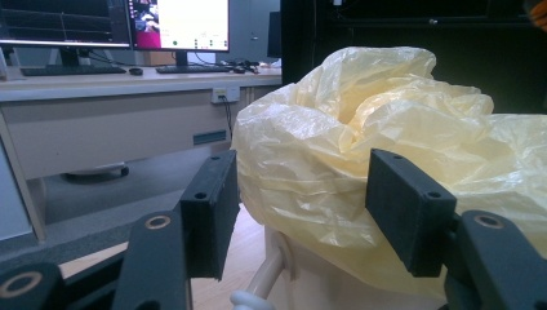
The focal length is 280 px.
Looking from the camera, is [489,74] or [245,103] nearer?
[489,74]

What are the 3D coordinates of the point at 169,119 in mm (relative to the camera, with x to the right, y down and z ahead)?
(-554, -189, 1485)

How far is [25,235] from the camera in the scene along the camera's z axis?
49.67 inches

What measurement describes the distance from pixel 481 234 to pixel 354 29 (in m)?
1.528

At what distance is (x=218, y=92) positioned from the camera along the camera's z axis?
1.578 m

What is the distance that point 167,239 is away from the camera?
0.062 m

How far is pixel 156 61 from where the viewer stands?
1.861m

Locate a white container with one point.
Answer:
(323, 286)

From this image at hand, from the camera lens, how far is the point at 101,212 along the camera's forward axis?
1.540 meters

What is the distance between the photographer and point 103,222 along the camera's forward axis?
1460mm

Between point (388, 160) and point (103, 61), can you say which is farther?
point (103, 61)

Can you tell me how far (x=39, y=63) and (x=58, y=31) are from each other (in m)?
0.451

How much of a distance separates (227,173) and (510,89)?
1.219m

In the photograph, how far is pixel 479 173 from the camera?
12.1cm

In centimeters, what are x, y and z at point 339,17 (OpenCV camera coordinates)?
(34.0, -71.0, 143.9)

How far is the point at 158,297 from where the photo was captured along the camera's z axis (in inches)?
1.87

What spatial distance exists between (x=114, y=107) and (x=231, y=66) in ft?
2.619

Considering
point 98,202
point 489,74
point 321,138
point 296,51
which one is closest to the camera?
point 321,138
